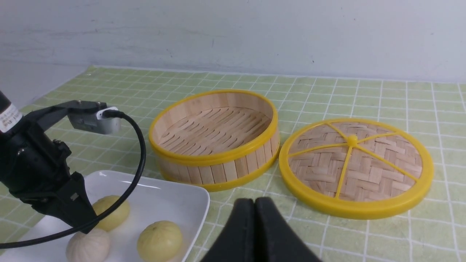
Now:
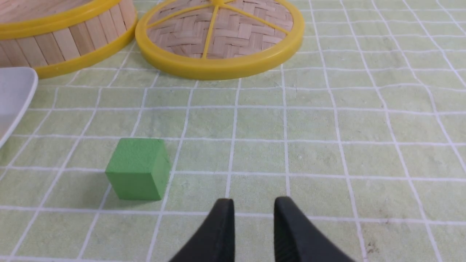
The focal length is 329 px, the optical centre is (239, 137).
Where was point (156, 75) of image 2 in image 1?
[294, 203]
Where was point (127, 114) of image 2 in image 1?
hidden
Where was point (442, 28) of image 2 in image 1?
out of view
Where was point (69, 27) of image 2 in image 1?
[234, 159]
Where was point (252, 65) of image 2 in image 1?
[381, 212]
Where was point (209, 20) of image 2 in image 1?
[343, 160]
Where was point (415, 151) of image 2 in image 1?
out of view
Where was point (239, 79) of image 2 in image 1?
[367, 221]
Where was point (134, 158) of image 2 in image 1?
out of view
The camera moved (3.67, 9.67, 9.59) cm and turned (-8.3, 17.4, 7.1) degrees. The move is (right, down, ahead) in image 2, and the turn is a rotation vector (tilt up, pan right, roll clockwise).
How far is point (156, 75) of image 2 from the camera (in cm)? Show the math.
Match in image 1: (294, 203)
Lens distortion: small
Without the rotation = (294, 203) rotated by (8.3, -17.4, -7.1) degrees = (198, 153)
Shift in y = 153 − 75 = 78 px
Pixels from centre = 153 − 137 = 16 px
Depth = (focal length × move down − pixels from centre × move ahead) ÷ shift = (329 × 9.67 − 16 × 9.59) ÷ 78 = (3181.43 − 153.44) ÷ 78 = 3027.99 ÷ 78 = 38.8 cm
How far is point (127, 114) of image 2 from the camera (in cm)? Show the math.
Match in image 1: hidden, so can't triangulate
Depth ≈ 33.8 cm
